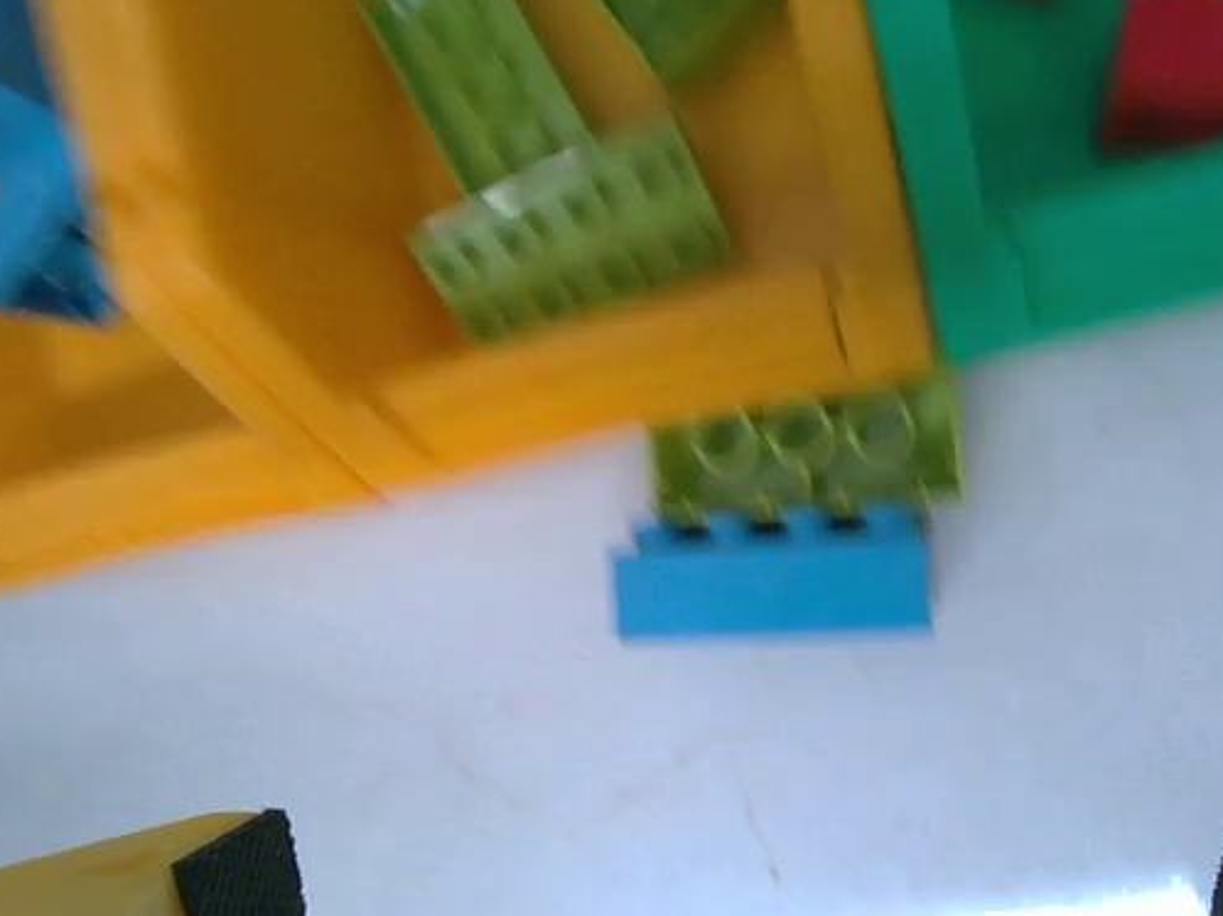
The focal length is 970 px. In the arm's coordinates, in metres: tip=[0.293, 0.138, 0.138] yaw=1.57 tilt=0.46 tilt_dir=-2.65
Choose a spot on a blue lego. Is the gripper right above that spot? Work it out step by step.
Blue lego: at (806, 573)
Going straight down, the gripper lands at: (882, 641)
Offset right in the image ≈ -0.011 m
Offset up in the image ≈ 0.018 m
Image right, in the arm's axes = (cos(yaw), sin(yaw)) = (cos(1.57), sin(1.57)) = (0.001, 1.000)
Image up, in the arm's axes = (-sin(yaw), cos(yaw)) = (-1.000, 0.001)
Move = offset right × image right + offset up × image up = -0.011 × (0.001, 1.000) + 0.018 × (-1.000, 0.001) = (-0.018, -0.011) m
New position = tip + move = (0.293, 0.138) + (-0.018, -0.011) = (0.275, 0.127) m
Length of the move = √((-0.018)² + (-0.011)²) = 0.021 m
Lined up (within 0.02 m)? 0.021 ≥ 0.02, so no
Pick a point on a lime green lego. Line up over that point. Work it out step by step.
Lime green lego: at (605, 222)
Going straight down, the gripper lands at: (882, 641)
Offset right in the image ≈ -0.056 m
Offset up in the image ≈ 0.089 m
Image right, in the arm's axes = (cos(yaw), sin(yaw)) = (cos(1.57), sin(1.57)) = (0.001, 1.000)
Image up, in the arm's axes = (-sin(yaw), cos(yaw)) = (-1.000, 0.001)
Move = offset right × image right + offset up × image up = -0.056 × (0.001, 1.000) + 0.089 × (-1.000, 0.001) = (-0.089, -0.056) m
New position = tip + move = (0.293, 0.138) + (-0.089, -0.056) = (0.204, 0.082) m
Length of the move = √((-0.089)² + (-0.056)²) = 0.105 m
Already lined up (within 0.02 m)? 0.105 ≥ 0.02, so no
